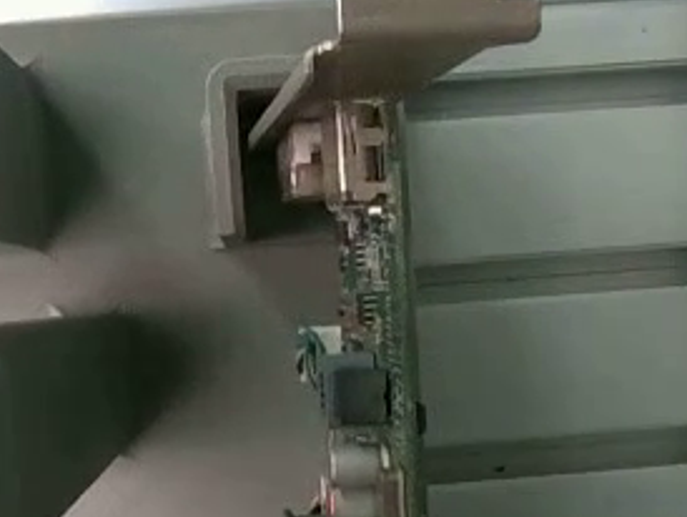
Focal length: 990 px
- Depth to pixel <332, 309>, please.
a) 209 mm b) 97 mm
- a)
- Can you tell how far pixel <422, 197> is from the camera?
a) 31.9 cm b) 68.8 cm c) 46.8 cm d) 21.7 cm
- d)
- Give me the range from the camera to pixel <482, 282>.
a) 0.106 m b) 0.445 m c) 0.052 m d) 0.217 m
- d)
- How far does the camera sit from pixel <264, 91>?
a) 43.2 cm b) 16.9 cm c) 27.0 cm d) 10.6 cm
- b)
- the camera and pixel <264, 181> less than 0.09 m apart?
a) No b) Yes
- a)
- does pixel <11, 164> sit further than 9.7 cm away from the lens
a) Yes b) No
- a)
